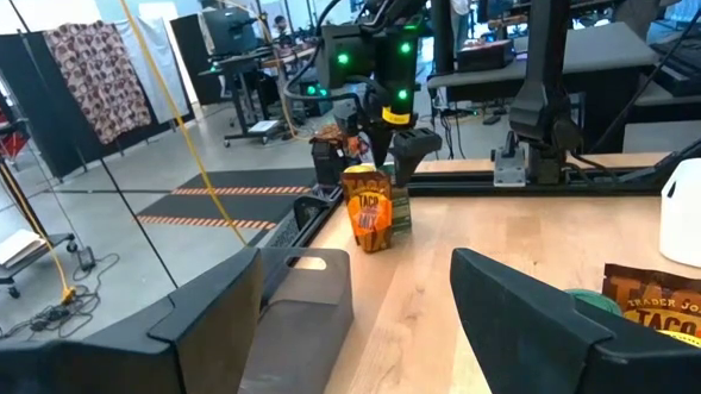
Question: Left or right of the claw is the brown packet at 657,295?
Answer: Right.

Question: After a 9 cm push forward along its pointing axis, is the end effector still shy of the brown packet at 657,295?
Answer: Yes.

